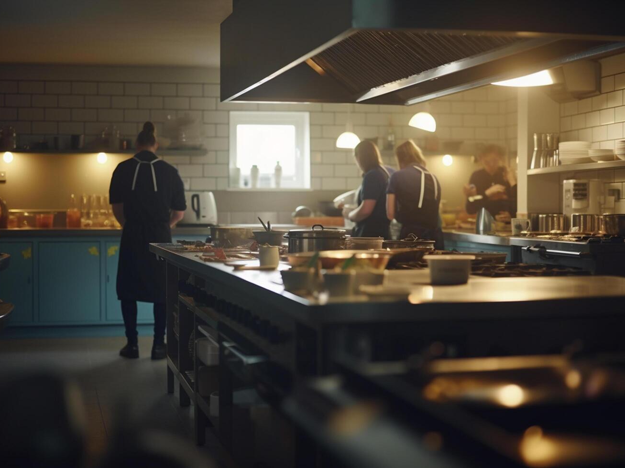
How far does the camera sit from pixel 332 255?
253 centimetres

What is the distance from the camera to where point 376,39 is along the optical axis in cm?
349

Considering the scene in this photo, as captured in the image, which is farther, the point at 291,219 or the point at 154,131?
the point at 291,219

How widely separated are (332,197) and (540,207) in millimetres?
2302

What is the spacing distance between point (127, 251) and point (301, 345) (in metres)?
3.86

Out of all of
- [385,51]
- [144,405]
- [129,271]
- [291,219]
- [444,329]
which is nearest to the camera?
[444,329]

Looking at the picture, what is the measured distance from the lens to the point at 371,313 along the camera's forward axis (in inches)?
74.6

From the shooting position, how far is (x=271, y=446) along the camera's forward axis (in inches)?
96.6

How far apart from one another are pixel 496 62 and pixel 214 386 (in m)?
1.85

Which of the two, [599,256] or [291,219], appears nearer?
[599,256]

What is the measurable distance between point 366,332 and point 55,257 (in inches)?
217

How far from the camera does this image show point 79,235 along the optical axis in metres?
6.91

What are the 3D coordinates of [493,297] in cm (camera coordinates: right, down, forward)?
(48, 17, 206)

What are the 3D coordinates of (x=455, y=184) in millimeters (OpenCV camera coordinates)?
(1579, -552, 8593)

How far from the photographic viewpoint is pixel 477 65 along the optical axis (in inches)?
125

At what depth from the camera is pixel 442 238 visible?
19.1 ft

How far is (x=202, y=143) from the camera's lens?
7.77m

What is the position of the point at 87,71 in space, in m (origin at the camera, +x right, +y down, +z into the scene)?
(-2.25, -1.63, 7.71)

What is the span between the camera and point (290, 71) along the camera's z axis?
4213 mm

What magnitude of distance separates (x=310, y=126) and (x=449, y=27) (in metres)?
5.73

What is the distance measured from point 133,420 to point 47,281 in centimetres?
614

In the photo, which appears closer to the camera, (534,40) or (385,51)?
(534,40)

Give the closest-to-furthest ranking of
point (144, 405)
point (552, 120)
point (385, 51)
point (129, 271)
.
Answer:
point (385, 51) < point (144, 405) < point (129, 271) < point (552, 120)
